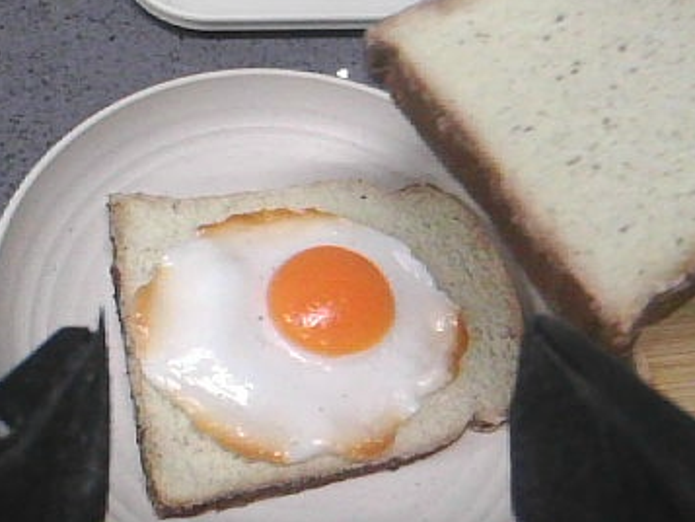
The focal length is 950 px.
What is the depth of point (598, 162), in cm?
23.8
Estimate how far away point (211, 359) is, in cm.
28.8
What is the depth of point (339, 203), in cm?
33.9
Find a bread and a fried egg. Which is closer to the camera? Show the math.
Bread: at (653, 96), depth ≈ 24.8 cm
Fried egg: at (294, 328), depth ≈ 29.9 cm
Depths: 24.8 < 29.9
Answer: bread
